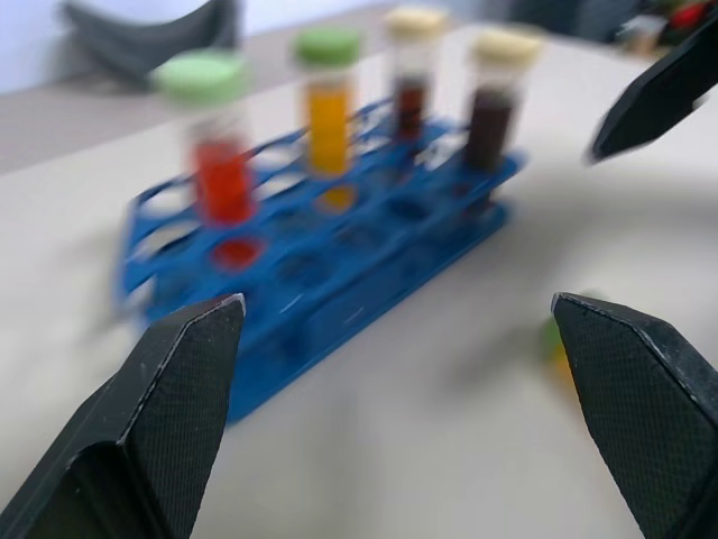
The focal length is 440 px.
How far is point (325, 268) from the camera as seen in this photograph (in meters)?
0.207

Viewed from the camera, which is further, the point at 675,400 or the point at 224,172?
the point at 224,172

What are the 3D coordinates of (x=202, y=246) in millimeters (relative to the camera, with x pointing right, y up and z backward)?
(-75, 12, -217)

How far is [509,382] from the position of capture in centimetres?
21.2

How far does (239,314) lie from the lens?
97 mm

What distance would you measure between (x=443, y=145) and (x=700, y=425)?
0.268m

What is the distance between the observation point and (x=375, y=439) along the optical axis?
19.1cm

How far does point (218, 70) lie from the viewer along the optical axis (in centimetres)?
18.7

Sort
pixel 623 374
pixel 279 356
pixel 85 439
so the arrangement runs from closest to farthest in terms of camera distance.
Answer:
pixel 85 439 → pixel 623 374 → pixel 279 356

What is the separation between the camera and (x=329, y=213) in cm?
23.8

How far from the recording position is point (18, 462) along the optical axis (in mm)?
181

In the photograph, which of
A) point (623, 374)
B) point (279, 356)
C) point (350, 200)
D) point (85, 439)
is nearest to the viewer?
point (85, 439)

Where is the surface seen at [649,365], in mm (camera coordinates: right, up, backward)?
(46, -15, -69)

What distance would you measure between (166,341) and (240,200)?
165 millimetres

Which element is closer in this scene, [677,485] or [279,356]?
[677,485]

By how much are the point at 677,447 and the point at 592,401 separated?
0.076 feet

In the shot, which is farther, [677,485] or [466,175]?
[466,175]

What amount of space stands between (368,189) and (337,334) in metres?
0.087

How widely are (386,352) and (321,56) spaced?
149 millimetres

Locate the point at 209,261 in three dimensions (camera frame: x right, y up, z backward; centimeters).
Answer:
(-7.0, 0.4, -21.1)

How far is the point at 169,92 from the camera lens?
0.182 meters

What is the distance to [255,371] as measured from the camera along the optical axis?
207 mm

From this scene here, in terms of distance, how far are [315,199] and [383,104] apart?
0.457 feet
